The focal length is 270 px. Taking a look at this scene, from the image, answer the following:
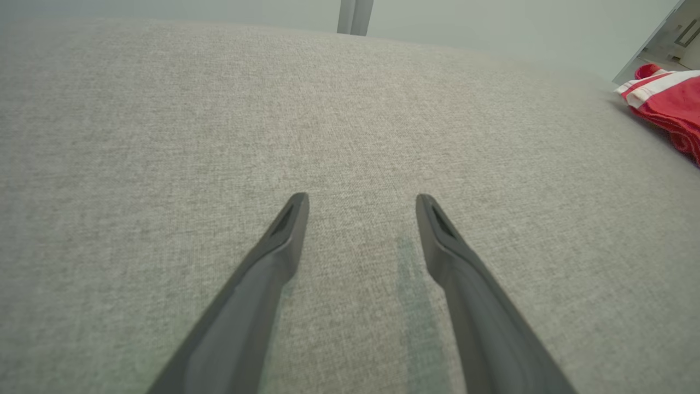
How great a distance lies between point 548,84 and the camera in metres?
0.307

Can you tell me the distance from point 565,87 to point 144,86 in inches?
16.56

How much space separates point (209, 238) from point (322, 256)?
0.043m

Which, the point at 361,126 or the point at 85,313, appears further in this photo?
the point at 361,126

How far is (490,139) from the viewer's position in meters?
0.180

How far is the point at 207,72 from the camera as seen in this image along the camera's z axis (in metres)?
0.171

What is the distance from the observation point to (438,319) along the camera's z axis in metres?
0.096

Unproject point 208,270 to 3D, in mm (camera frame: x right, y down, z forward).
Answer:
(-49, 29, 91)

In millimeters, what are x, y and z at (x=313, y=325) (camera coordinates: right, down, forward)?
(-12, 46, 87)

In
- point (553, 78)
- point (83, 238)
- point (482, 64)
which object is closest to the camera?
point (83, 238)

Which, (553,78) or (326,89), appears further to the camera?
(553,78)

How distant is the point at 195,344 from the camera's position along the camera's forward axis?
0.174 feet

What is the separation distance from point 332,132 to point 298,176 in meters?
0.040

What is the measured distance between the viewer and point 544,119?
0.738 feet

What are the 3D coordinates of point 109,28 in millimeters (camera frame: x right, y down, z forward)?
(-190, -125, 198)

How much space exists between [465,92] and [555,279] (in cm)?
16.4

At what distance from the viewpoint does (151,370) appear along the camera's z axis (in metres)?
0.071

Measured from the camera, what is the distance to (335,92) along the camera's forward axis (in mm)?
183

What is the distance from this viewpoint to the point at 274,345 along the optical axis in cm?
8.1

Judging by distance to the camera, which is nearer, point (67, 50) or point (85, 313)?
point (85, 313)

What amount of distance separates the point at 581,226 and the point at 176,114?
0.228 metres

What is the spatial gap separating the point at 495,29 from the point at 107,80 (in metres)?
0.827

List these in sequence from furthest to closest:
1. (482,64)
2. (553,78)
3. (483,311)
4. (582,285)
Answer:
(553,78), (482,64), (582,285), (483,311)
